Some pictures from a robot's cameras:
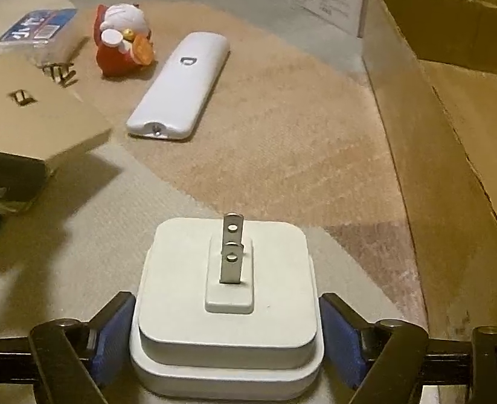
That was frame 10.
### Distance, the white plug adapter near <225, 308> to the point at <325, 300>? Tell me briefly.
About 2.8 cm, straight-line.

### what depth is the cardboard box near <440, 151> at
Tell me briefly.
About 16.9 cm from the camera.

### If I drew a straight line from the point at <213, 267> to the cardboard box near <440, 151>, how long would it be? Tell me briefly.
Around 10.4 cm, point to point.

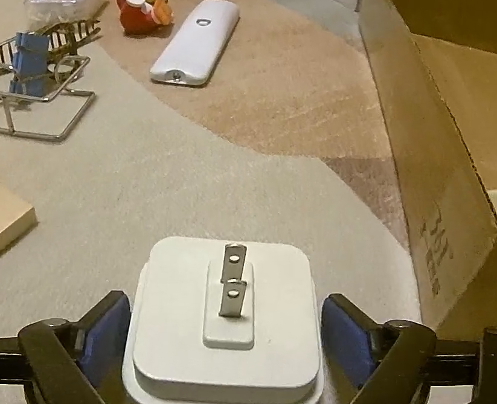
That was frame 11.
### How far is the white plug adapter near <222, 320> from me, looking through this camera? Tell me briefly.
Roughly 11.5 cm.

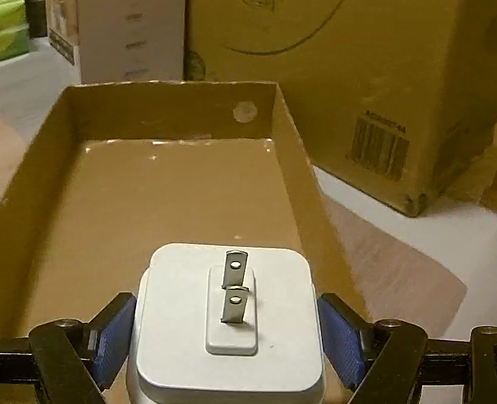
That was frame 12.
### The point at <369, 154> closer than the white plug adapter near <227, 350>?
no

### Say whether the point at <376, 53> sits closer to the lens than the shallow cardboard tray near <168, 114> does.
yes

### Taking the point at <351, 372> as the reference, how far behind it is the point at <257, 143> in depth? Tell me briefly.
About 36.1 cm.

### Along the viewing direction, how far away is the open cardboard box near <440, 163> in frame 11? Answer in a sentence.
That's 17.3 cm.

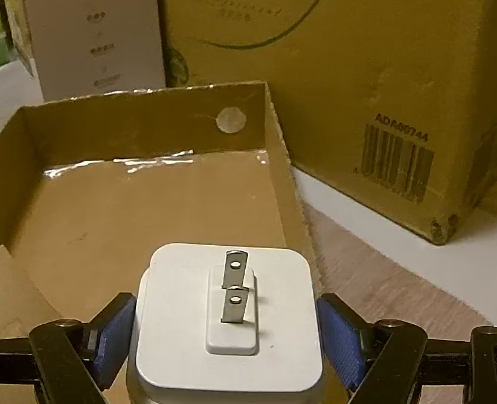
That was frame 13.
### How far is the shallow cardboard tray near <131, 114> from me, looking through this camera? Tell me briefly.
Depth: 35.6 cm.

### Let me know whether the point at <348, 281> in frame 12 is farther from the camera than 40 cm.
no

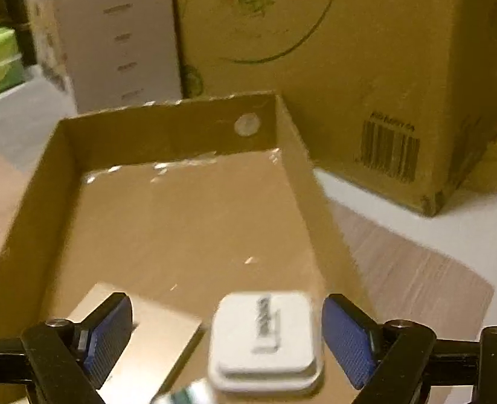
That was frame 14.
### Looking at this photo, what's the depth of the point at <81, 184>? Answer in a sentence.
It's 41.7 cm away.

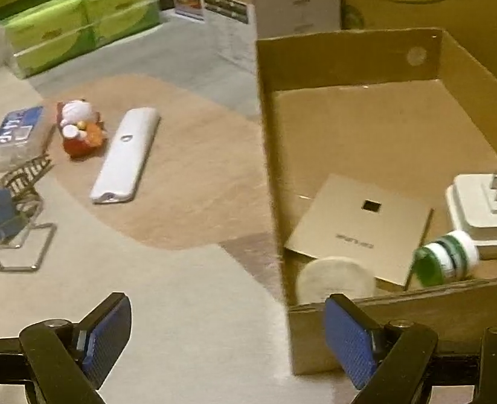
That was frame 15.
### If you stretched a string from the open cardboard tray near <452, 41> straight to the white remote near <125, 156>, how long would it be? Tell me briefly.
Straight line: 34.9 cm.

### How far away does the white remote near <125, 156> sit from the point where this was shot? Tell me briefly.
Estimated at 40.2 cm.

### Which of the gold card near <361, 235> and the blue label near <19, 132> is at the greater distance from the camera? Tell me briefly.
The blue label, by depth.

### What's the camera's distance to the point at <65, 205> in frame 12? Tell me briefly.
Maybe 36.4 cm.

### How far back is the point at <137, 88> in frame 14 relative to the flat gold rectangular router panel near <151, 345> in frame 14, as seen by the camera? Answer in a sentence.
The point at <137, 88> in frame 14 sits 21.4 cm further back.

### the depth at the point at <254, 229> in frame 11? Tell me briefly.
Looks like 19.9 cm.

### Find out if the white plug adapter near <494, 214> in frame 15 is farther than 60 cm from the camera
no

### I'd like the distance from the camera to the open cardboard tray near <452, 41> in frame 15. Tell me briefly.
Depth: 41.8 cm.

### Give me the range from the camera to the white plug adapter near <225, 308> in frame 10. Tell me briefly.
Looks like 11.8 cm.

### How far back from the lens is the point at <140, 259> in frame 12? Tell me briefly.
32.3 cm.

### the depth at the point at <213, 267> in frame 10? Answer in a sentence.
The depth is 12.9 cm.

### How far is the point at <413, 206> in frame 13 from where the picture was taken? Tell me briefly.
Depth: 30.1 cm.

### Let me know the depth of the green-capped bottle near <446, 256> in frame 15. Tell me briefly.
Maybe 25.5 cm.

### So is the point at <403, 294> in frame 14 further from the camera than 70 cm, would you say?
no

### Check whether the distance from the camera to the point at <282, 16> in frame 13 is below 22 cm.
no

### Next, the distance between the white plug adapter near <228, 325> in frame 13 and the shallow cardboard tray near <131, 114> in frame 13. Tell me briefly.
Close to 27.9 cm.

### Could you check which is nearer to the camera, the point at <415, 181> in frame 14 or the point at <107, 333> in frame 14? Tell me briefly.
The point at <107, 333> in frame 14, it seems.

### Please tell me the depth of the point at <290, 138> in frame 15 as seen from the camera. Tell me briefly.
41.4 cm.

